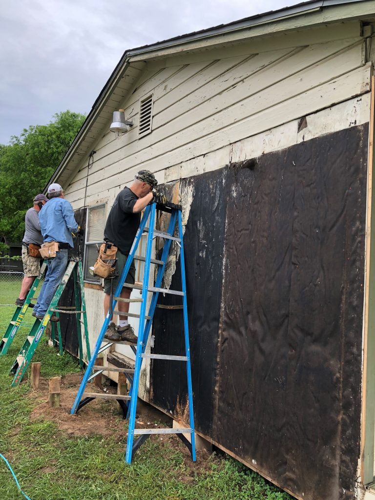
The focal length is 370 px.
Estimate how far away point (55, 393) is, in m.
4.004
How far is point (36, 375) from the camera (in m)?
4.574
